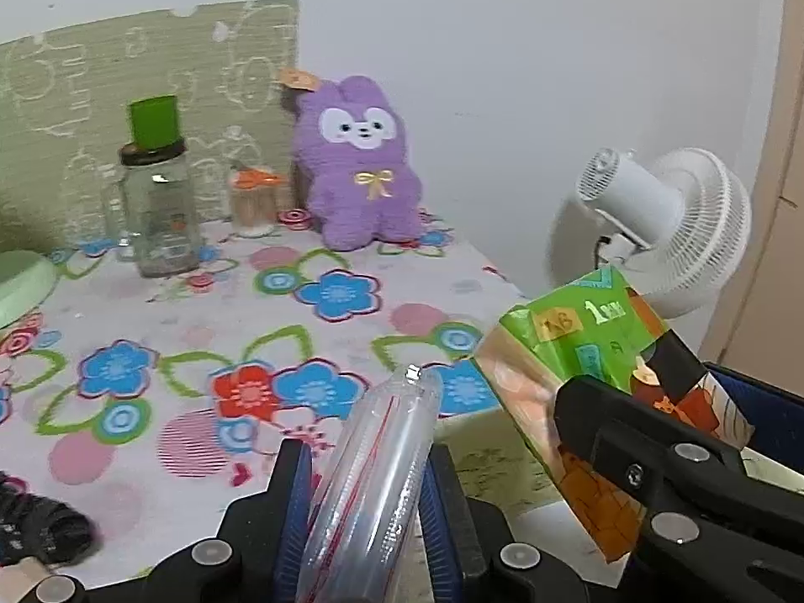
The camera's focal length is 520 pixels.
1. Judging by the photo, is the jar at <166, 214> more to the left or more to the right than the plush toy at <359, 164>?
Left.
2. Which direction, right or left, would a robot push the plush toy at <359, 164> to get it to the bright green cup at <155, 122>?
Left.
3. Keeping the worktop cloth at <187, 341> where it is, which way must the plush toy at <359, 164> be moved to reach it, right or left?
Left.
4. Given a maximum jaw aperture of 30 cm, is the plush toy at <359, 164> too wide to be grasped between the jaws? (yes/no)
No.
